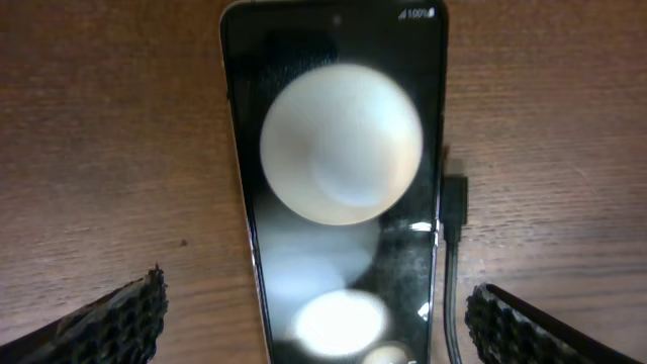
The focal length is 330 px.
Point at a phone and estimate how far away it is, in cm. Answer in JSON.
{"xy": [347, 273], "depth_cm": 13.3}
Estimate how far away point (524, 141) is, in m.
0.131
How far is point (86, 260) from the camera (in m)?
0.127
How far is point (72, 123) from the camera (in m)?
0.112
